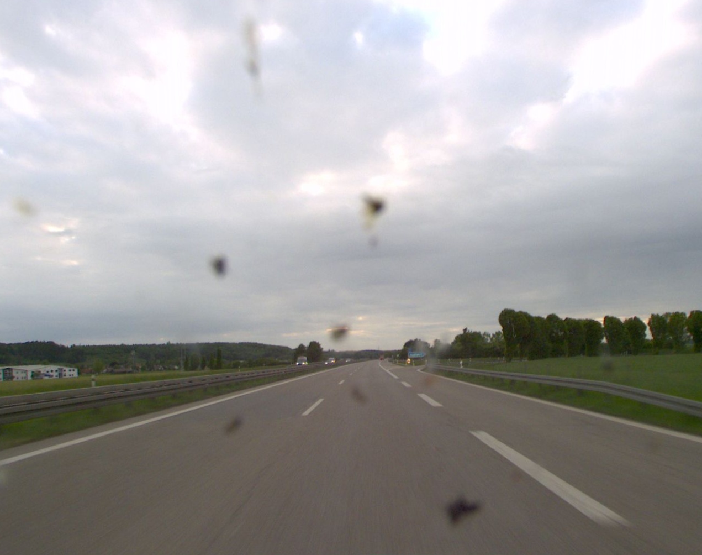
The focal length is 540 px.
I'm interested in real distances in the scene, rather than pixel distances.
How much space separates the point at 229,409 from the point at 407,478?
36.9 feet

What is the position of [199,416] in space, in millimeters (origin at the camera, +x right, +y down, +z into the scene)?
(-4213, 3838, 14657)

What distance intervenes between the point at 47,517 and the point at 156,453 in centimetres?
374

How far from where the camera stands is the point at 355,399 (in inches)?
784

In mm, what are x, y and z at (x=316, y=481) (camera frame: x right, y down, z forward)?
(-431, 2510, 6419)

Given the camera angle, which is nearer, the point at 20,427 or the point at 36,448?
the point at 36,448

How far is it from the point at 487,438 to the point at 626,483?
12.7 ft

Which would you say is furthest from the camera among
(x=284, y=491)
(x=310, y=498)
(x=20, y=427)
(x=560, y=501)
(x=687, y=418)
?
(x=20, y=427)

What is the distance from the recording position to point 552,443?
350 inches

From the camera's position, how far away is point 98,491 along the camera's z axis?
620 centimetres

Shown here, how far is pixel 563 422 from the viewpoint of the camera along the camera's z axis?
1169cm

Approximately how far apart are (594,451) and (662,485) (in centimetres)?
230

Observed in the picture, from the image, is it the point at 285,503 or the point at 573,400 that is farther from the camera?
the point at 573,400

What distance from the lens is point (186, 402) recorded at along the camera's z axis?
64.3ft

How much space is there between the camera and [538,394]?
19652 mm

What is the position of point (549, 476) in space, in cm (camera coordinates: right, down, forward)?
(248, 245, 637)

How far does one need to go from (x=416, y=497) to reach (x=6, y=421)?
9034 millimetres

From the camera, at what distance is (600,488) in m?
5.70

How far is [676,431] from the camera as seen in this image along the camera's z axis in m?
10.0

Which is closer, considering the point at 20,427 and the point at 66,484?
the point at 66,484

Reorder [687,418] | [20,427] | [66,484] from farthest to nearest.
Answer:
[20,427] → [687,418] → [66,484]

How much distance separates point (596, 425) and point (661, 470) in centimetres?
478

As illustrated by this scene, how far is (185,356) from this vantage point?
231ft
